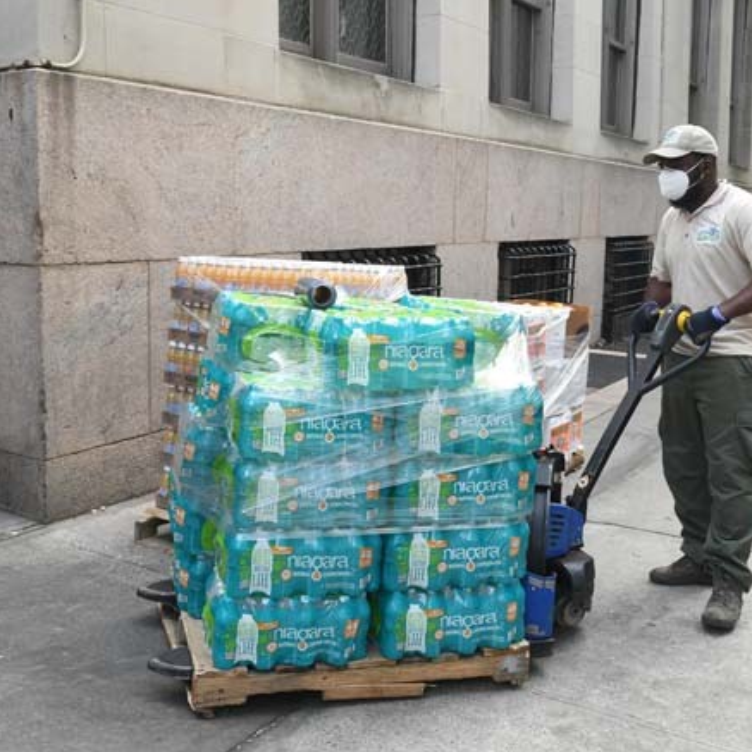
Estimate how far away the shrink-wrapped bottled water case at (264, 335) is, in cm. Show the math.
Opposite edges: (209, 330), (319, 330)
Physical size ≈ 38.4 cm
Size in pixels = 319 - 209 = 110 px
Focal length ≈ 1010 px
Depth = focal length · physical size / size in pixels = 1010 · 38.4 / 110 = 352.6 cm
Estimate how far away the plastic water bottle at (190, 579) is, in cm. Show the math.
Opposite edges: (192, 552), (192, 616)
Physical size ≈ 24.5 cm
Size in pixels = 616 - 552 = 64 px
Depth = focal length · physical size / size in pixels = 1010 · 24.5 / 64 = 386.6 cm
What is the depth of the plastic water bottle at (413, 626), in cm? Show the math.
Opposite edges: (409, 592), (408, 658)
Physical size ≈ 23.5 cm
Size in pixels = √((409 - 408)² + (658 - 592)²) = 66 px
Depth = focal length · physical size / size in pixels = 1010 · 23.5 / 66 = 359.6 cm
